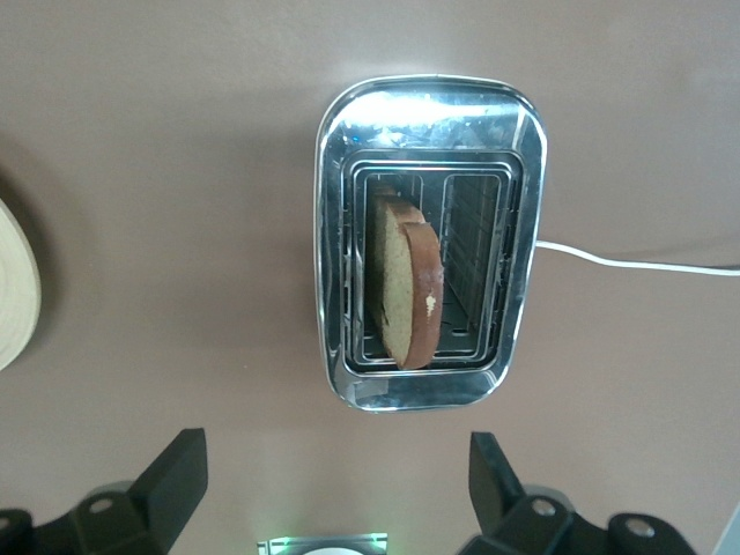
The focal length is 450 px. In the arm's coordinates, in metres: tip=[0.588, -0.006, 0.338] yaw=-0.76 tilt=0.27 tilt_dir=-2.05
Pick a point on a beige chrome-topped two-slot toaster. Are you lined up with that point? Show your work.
Beige chrome-topped two-slot toaster: pixel (428, 243)
Where the gripper would land: (337, 280)
Error right in the image ~ 0.053 m
Error up in the image ~ 0.038 m
Image right, in the arm's axes = (cos(yaw), sin(yaw)) = (cos(-0.76), sin(-0.76)) = (0.725, -0.689)
Image up, in the arm's axes = (-sin(yaw), cos(yaw)) = (0.689, 0.725)
Move = error right * image right + error up * image up = 0.053 * (0.725, -0.689) + 0.038 * (0.689, 0.725) = (0.065, -0.009) m
Target = tip + move = (0.588, -0.006) + (0.065, -0.009) = (0.653, -0.015) m
Distance to move = sqrt(0.065**2 + (-0.009)**2) = 0.066 m
Lined up (within 0.02 m)? 0.066 >= 0.02, so no
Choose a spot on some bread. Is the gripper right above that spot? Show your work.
Bread: pixel (404, 285)
Where the gripper would land: (337, 280)
Error right in the image ~ 0.041 m
Error up in the image ~ 0.011 m
Image right, in the arm's axes = (cos(yaw), sin(yaw)) = (cos(-0.76), sin(-0.76)) = (0.725, -0.689)
Image up, in the arm's axes = (-sin(yaw), cos(yaw)) = (0.689, 0.725)
Move = error right * image right + error up * image up = 0.041 * (0.725, -0.689) + 0.011 * (0.689, 0.725) = (0.037, -0.020) m
Target = tip + move = (0.588, -0.006) + (0.037, -0.020) = (0.625, -0.026) m
Distance to move = sqrt(0.037**2 + (-0.020)**2) = 0.042 m
Lined up (within 0.02 m)? 0.042 >= 0.02, so no
